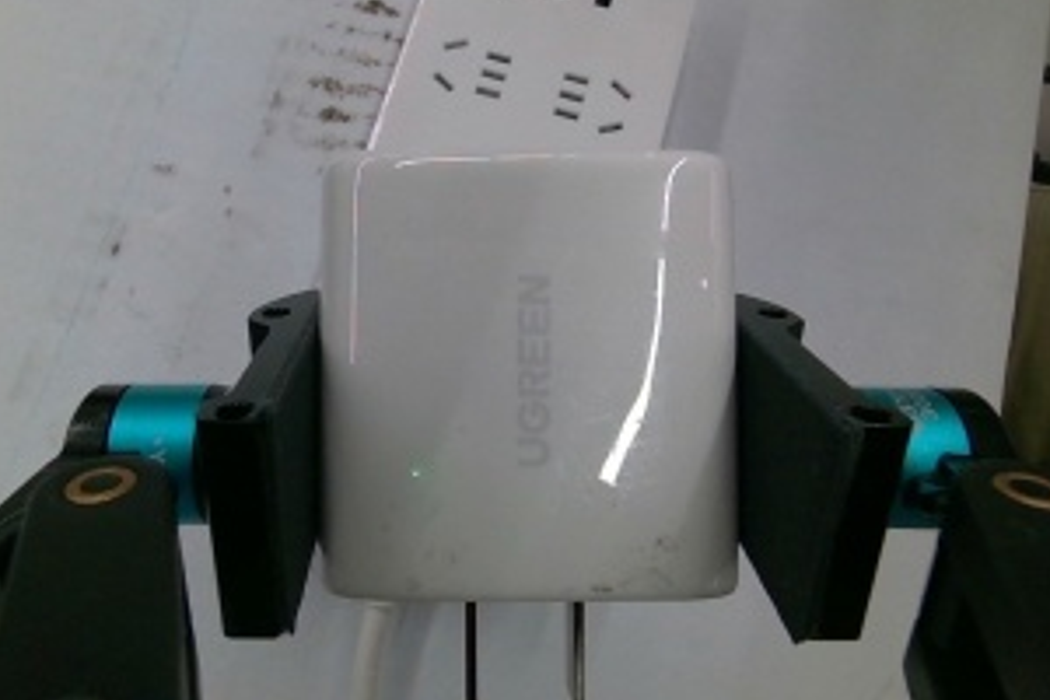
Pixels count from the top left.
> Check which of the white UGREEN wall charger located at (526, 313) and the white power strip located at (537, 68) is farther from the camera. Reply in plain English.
Of the white UGREEN wall charger located at (526, 313) and the white power strip located at (537, 68), the more distant from the viewpoint is the white power strip.
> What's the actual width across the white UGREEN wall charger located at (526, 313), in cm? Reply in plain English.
To grasp the white UGREEN wall charger located at (526, 313), the gripper must open about 5.0 cm.
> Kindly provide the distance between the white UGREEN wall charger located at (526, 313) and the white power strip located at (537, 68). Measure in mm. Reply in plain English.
As the crow flies, the white UGREEN wall charger located at (526, 313) to the white power strip located at (537, 68) is 170 mm.
